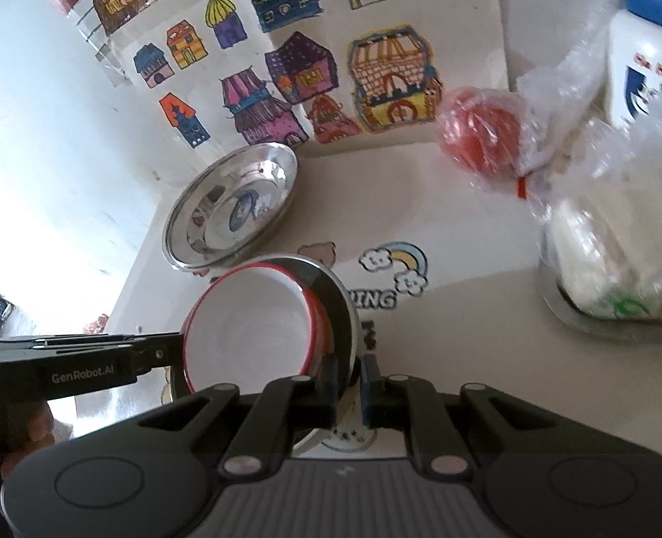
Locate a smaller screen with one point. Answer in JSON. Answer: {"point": null}
Do you see a metal tray anywhere? Answer in JSON. Answer: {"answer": true}
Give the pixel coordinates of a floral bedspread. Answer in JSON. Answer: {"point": null}
